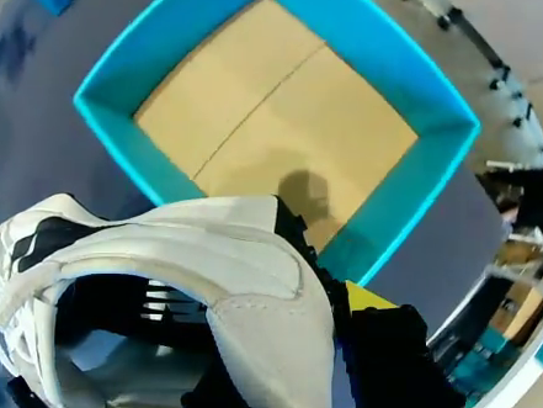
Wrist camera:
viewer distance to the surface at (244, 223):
11.3 cm.
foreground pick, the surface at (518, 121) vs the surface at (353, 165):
The surface at (353, 165).
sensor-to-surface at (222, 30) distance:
33.1 cm.
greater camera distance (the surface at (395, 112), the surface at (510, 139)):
The surface at (510, 139).
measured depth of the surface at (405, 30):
104.7 cm.
